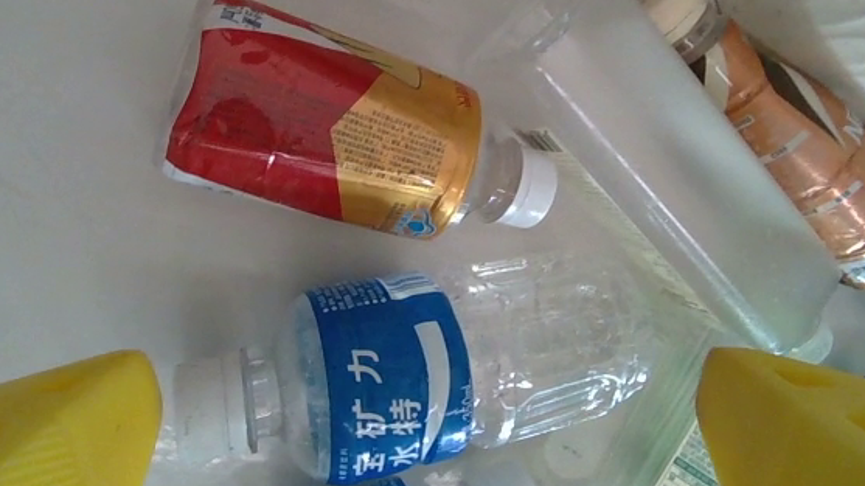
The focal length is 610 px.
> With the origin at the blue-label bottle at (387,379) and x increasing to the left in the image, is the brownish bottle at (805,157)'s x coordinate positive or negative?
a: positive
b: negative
b
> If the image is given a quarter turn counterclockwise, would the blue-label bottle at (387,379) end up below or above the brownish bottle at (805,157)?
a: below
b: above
a
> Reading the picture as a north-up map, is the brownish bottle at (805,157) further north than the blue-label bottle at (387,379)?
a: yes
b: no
a
